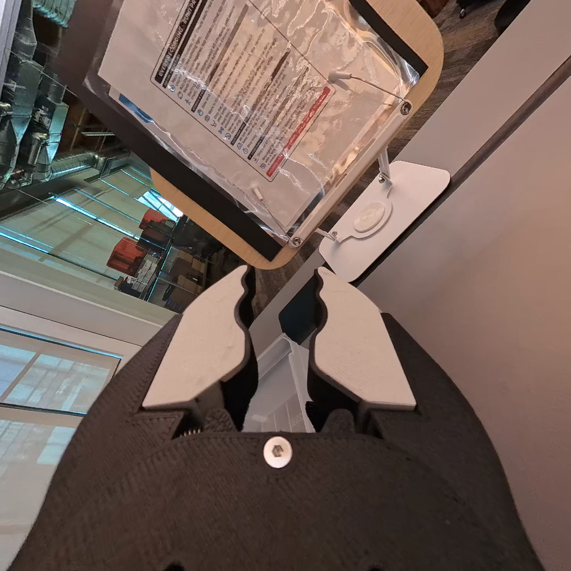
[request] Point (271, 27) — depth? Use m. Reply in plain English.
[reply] The z-distance from the camera to point (271, 27) is 0.259 metres.
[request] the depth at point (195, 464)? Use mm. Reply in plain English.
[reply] From the viewpoint of this photo, point (195, 464) is 48 millimetres away.
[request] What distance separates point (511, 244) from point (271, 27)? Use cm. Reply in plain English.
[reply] As the crow flies, point (511, 244) to point (271, 27) is 34.6 centimetres.
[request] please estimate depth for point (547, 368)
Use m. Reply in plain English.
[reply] The distance from the camera to point (547, 368) is 0.195 metres.
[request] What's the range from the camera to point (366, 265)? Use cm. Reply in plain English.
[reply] Point (366, 265) is at a depth of 39.5 centimetres.
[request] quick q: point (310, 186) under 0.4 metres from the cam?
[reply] yes
